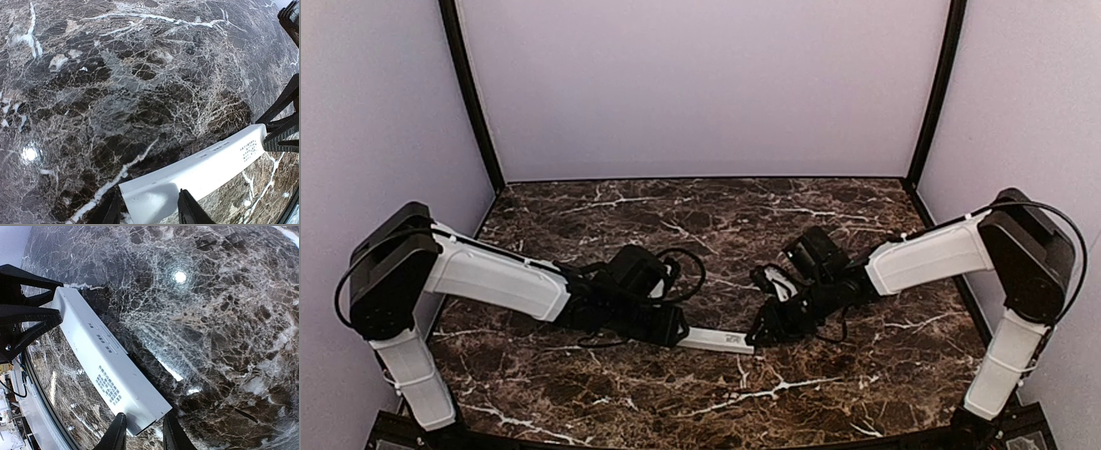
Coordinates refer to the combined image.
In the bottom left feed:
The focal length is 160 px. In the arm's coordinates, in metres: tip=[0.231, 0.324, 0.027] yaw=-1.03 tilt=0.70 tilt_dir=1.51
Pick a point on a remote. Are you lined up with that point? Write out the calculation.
Remote: at (107, 366)
Spot straight below the gripper: (145, 419)
Error right in the image ~ -0.024 m
Error up in the image ~ 0.034 m
Image right, in the arm's axes = (cos(yaw), sin(yaw)) = (cos(-1.03), sin(-1.03)) = (0.515, -0.857)
Image up, in the arm's axes = (-sin(yaw), cos(yaw)) = (0.857, 0.515)
Move = error right * image right + error up * image up = -0.024 * (0.515, -0.857) + 0.034 * (0.857, 0.515) = (0.017, 0.038) m
New position = tip + move = (0.231, 0.324) + (0.017, 0.038) = (0.248, 0.362) m
Distance to move = sqrt(0.017**2 + 0.038**2) = 0.042 m
Lined up (within 0.02 m)? 0.042 >= 0.02, so no
